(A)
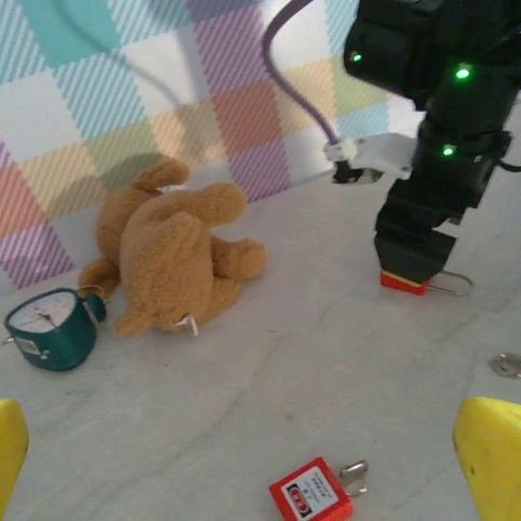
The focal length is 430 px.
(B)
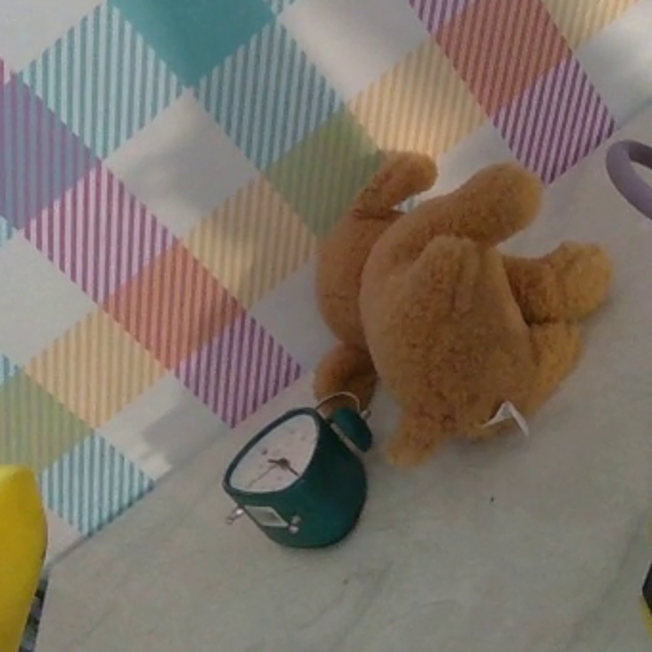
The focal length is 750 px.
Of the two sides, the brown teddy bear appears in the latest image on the right.
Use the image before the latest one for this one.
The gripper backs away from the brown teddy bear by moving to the right.
